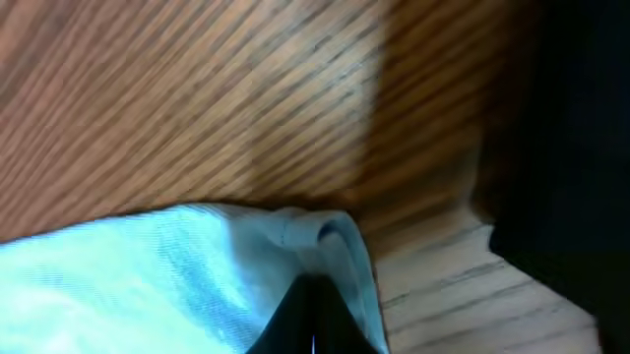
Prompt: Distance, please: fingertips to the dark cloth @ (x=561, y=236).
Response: 6.3 cm

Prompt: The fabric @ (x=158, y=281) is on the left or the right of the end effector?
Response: left

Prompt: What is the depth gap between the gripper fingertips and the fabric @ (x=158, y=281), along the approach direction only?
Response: 1.1 cm

